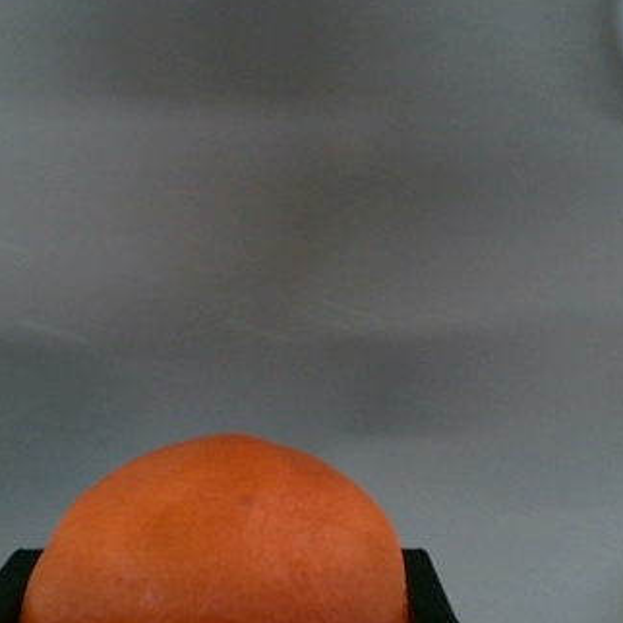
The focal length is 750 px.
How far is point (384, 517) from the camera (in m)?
0.143
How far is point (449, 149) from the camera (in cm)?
18.3
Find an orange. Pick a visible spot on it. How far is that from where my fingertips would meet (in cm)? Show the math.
Where the fingertips would meet: at (220, 578), depth ≈ 16.4 cm
Orange: at (215, 604), depth ≈ 11.5 cm
Ahead = object depth − fingertip depth = 11.5 − 16.4 = -4.9 cm
Right of the fingertips ≈ 0.2 cm
Down from the fingertips ≈ -1.5 cm
Straight-line distance = √(ahead² + right² + down²) = √((-4.9)² + 0.2² + (-1.5)²) = 5.1 cm
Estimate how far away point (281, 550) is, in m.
0.121
